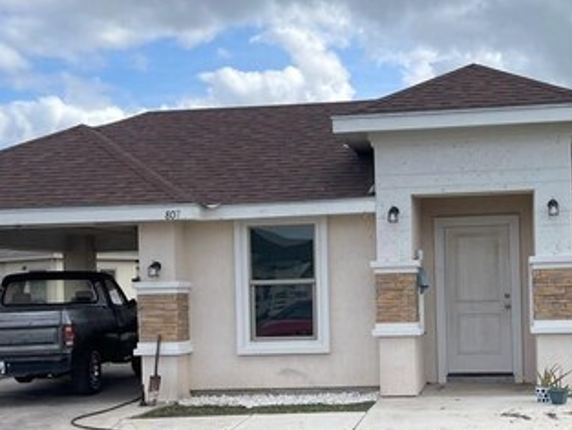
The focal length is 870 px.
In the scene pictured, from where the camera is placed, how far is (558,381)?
990cm

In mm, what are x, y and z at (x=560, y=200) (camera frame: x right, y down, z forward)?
(3326, -189, 10272)

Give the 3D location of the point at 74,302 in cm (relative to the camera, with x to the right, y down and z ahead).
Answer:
(-309, 131, 1318)

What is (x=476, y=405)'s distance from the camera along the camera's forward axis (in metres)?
9.62

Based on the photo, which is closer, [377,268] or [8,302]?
[377,268]

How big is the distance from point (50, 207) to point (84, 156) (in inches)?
55.9

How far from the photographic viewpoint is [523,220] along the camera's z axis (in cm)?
1174

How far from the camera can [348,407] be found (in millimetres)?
10187

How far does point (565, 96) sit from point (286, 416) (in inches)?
195

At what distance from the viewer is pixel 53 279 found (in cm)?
1348

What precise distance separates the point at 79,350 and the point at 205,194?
9.13ft

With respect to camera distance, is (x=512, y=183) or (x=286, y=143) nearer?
(x=512, y=183)

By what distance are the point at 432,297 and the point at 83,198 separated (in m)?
4.81

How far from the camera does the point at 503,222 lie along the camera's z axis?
11.8 meters

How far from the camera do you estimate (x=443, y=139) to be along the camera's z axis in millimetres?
10748

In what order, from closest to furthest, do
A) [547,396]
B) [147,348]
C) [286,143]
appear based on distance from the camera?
[547,396] → [147,348] → [286,143]

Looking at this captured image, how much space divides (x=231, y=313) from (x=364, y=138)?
299 centimetres

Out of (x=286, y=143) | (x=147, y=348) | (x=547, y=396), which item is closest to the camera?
(x=547, y=396)

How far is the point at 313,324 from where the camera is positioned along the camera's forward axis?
11646 mm

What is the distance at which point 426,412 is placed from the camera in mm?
9335

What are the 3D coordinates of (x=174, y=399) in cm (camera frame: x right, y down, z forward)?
(-144, 240, 1135)

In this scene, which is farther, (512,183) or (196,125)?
(196,125)

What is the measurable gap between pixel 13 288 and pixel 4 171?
1904mm
